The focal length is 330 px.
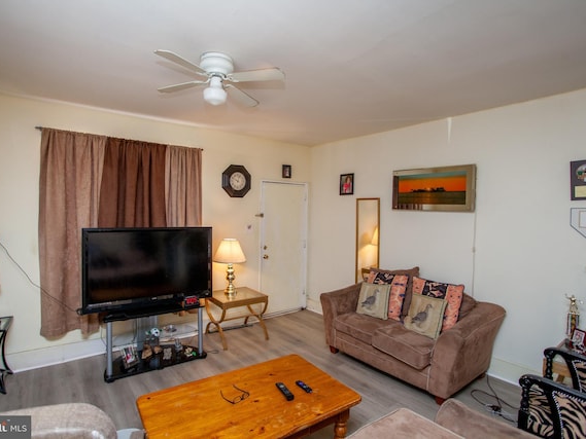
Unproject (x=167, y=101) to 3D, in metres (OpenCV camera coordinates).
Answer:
(-1.18, -1.11, 3.08)

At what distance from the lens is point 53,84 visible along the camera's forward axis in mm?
2713

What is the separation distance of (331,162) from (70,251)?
3.46 meters

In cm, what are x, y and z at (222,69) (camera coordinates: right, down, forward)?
(-46, -99, 216)

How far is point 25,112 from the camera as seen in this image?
305cm

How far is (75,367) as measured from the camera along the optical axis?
3.17m

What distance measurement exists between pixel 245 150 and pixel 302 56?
2.49 m

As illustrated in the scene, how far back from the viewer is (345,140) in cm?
470

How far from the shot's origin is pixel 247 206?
4.58 meters

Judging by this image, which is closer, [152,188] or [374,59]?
[374,59]

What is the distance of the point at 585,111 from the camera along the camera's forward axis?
268 centimetres

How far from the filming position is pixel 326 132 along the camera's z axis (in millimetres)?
4235

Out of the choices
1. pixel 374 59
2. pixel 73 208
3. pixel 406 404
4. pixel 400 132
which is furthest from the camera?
pixel 400 132

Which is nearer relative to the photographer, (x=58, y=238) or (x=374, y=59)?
(x=374, y=59)

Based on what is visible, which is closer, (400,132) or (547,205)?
(547,205)

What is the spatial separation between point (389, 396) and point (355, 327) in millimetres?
678

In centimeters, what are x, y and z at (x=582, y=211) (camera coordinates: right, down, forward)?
(235, -7, 271)

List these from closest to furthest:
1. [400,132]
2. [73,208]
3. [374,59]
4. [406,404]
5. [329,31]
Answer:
[329,31]
[374,59]
[406,404]
[73,208]
[400,132]

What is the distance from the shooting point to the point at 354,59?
2.19 metres

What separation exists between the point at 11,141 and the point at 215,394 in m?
2.93

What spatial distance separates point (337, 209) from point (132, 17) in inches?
141

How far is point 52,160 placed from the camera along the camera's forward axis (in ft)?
10.2

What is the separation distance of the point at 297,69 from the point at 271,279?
321cm
